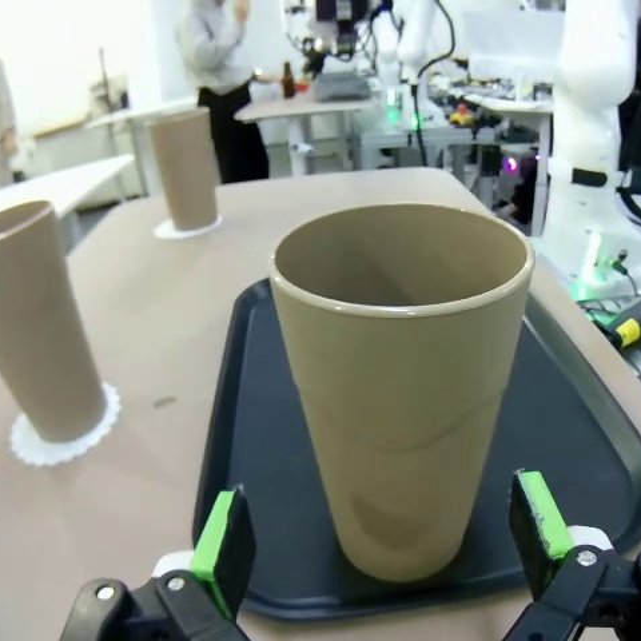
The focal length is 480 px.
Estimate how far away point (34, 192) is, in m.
1.024
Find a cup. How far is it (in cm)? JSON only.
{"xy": [385, 267], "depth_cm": 19.6}
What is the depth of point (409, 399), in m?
0.134
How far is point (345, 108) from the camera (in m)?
1.770
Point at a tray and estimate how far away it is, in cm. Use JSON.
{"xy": [562, 426], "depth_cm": 30.0}
